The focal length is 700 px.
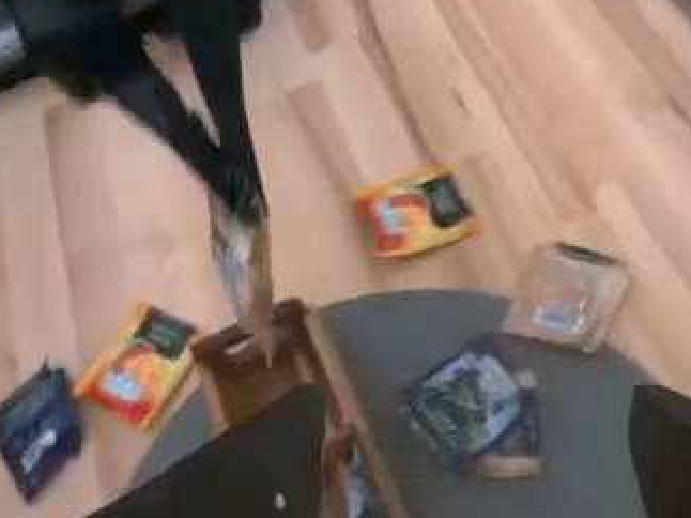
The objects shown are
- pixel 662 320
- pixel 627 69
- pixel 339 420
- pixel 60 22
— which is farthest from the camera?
pixel 627 69

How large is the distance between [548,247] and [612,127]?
0.110 m

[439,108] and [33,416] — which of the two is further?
[439,108]

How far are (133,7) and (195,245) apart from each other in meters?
0.310

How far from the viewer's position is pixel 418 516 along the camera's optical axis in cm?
39.0

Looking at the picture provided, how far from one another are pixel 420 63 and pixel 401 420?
29.0cm

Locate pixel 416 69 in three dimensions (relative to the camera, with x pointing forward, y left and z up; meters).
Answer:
(0.554, -0.058, 0.149)

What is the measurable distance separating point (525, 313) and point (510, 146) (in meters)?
0.136

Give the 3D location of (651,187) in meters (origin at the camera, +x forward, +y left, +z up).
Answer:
(0.456, -0.209, 0.049)

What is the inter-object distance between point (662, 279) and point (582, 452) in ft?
0.410

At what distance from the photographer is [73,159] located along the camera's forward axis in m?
0.592

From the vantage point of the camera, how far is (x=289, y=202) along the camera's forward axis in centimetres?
52.0

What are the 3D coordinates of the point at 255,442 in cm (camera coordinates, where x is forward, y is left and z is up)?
(8.1, 1.0, -2.1)

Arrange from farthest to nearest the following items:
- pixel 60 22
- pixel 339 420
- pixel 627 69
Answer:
pixel 627 69, pixel 339 420, pixel 60 22

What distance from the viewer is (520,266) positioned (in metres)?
0.450

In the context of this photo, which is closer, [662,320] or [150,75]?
[150,75]

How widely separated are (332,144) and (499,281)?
17.4 centimetres

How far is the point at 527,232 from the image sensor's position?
46.1 centimetres

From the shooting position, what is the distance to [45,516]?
0.448 meters

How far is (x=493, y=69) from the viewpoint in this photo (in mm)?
536

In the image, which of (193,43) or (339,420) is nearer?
(193,43)

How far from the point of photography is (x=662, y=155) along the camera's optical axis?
0.465 meters

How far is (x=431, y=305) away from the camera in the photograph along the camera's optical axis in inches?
17.76
